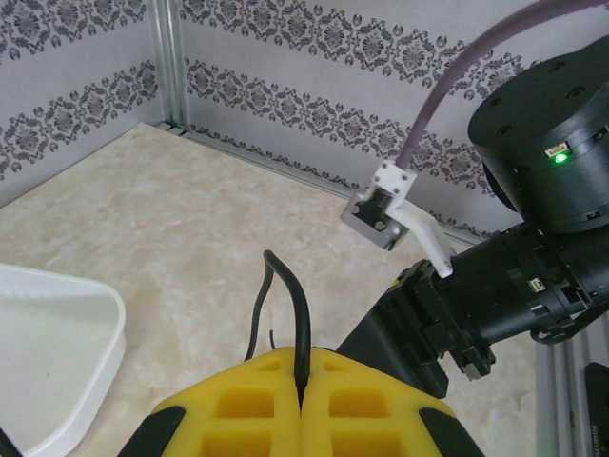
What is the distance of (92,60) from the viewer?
0.56 meters

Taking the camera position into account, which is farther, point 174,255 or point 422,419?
point 174,255

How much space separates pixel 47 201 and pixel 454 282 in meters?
0.55

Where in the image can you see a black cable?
(301,319)

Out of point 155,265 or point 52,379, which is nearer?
point 52,379

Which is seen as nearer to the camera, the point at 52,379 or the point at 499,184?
the point at 499,184

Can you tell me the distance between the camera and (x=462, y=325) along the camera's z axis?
201 millimetres

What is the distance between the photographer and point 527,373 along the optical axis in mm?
418

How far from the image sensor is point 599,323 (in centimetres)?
47.9

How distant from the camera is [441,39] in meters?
0.49

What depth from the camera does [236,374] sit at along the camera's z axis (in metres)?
0.08

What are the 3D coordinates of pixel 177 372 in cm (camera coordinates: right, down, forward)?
(-12.3, 14.3, 37.8)

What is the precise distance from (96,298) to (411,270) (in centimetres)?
31.0

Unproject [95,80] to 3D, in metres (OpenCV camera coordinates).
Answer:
(-0.313, -0.233, 0.573)

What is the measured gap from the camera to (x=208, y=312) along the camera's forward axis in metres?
0.43

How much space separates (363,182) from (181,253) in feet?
1.15

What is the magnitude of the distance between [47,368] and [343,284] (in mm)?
333

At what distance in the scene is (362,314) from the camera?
0.45 meters
